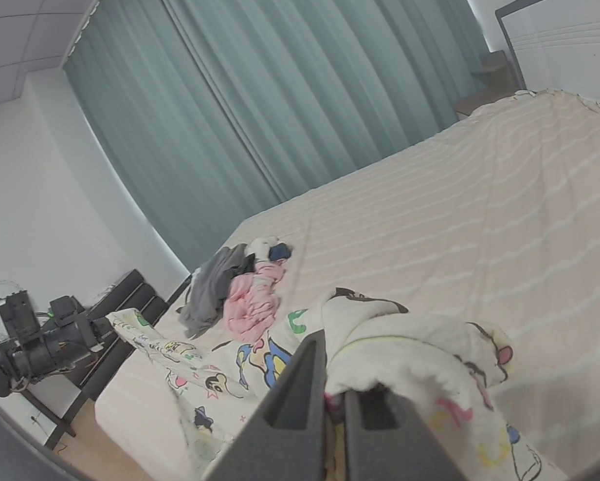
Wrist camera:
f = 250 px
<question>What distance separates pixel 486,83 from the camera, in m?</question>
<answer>1.084 meters.</answer>
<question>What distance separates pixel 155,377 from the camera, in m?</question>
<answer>0.745 meters.</answer>
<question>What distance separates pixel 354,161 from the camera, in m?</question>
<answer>1.600 meters.</answer>
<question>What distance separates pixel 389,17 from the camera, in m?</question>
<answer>1.044 meters.</answer>
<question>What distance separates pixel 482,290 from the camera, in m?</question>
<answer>0.362 meters.</answer>
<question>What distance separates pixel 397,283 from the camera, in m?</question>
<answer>0.524 meters.</answer>
